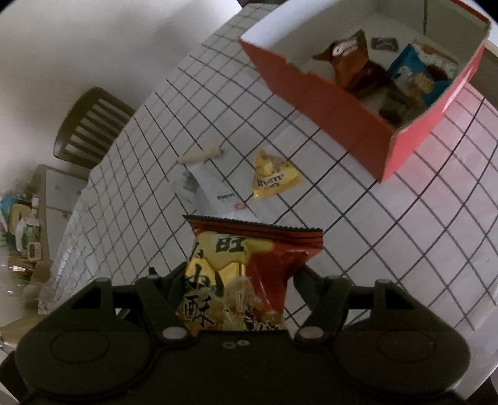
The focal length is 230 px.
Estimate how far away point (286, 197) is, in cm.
26.4
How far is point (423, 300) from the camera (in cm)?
17.1
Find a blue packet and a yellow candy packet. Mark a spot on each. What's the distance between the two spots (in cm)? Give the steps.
Blue packet: at (420, 75), depth: about 16.7 cm
Yellow candy packet: at (274, 181), depth: about 25.3 cm
Difference in the image plane: about 20.3 cm
Depth difference = 25.3 - 16.7 = 8.6 cm
Total distance = sqrt(difference in the image plane^2 + depth difference^2) = sqrt(20.3^2 + 8.6^2) = 22.0 cm
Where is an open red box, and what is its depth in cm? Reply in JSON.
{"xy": [336, 109], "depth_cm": 17.5}
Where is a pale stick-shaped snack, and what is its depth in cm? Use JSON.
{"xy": [202, 154], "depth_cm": 33.2}
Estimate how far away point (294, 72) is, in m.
0.183
